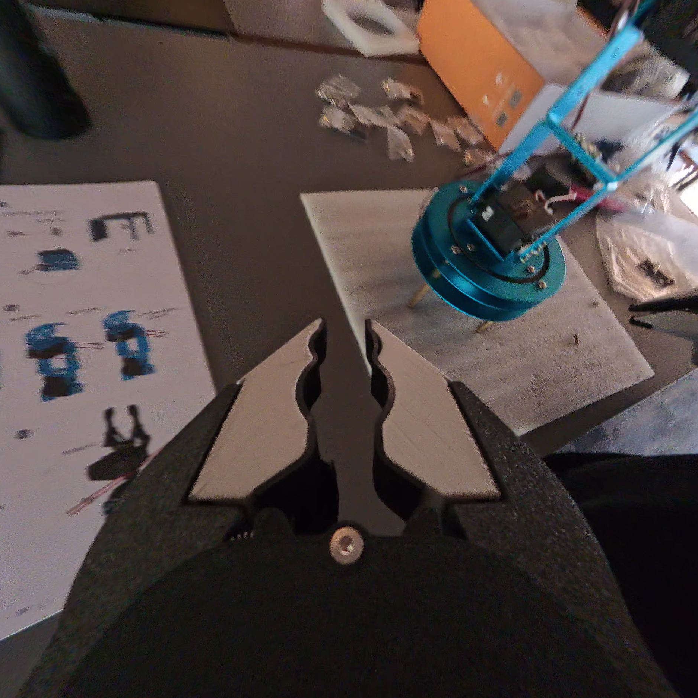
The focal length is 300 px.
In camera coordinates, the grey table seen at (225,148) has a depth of 30.3 cm.
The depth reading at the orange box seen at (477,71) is 42.6 cm.
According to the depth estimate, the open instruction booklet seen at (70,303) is 20.5 cm from the camera.
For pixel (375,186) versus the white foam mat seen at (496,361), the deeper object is pixel (375,186).
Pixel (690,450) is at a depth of 176.8 cm.
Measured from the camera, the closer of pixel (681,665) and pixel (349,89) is pixel (681,665).
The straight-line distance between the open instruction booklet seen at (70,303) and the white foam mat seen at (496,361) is 33.5 cm.
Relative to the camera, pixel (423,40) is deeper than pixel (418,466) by 42.6 cm.
